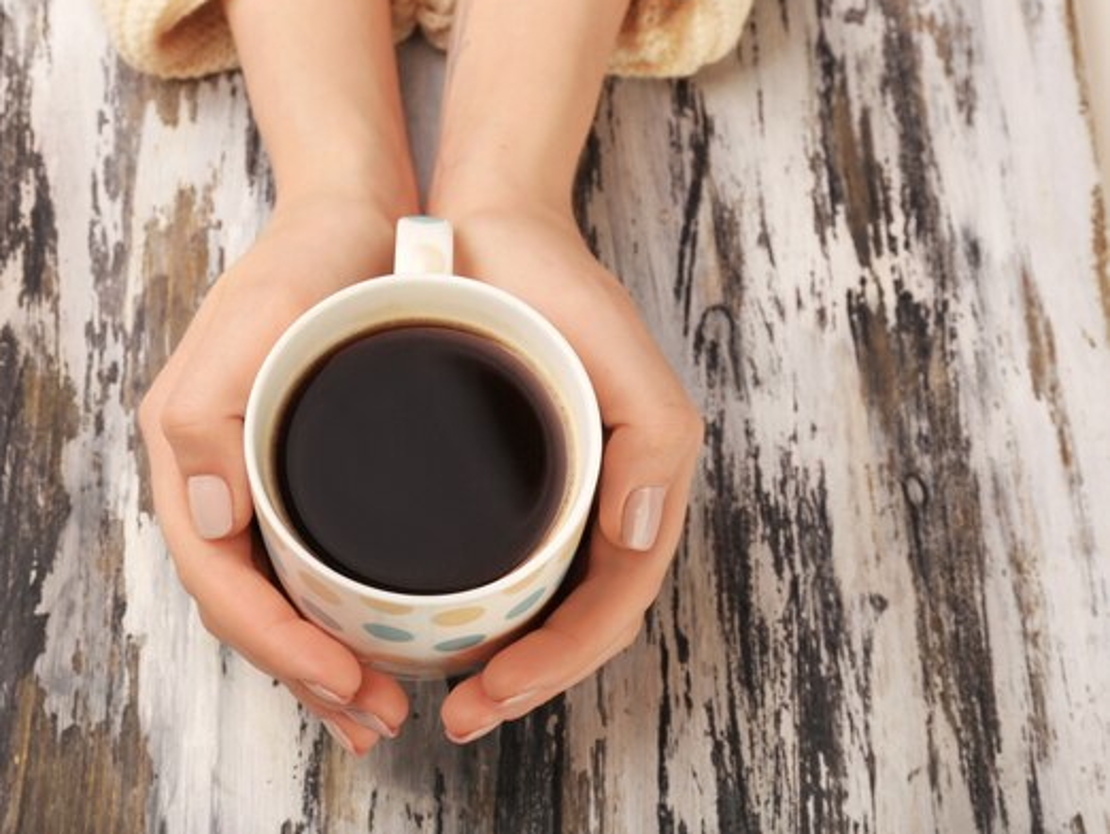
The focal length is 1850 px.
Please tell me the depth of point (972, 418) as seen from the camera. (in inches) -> 22.9
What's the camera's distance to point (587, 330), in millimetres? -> 509
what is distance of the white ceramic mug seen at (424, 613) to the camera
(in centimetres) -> 42.9
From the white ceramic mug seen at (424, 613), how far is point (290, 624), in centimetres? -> 5.6
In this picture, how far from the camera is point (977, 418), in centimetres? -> 58.2
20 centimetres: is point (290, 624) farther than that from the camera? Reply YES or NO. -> YES
